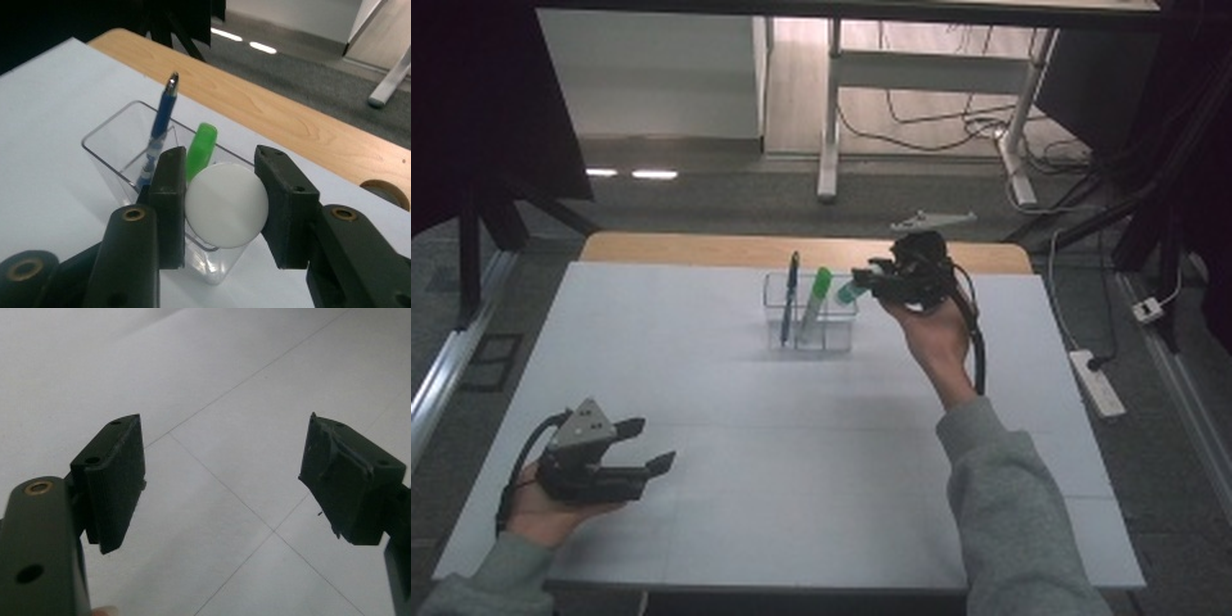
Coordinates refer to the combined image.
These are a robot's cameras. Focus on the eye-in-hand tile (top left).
Depth of the holder at pixel x=110, y=138 from the viewer?
22.5 centimeters
What's the camera's distance to the spot at pixel x=74, y=253?
25.6 centimeters
What's the distance to the spot at pixel x=365, y=121 from the camera position?
122.0 centimeters
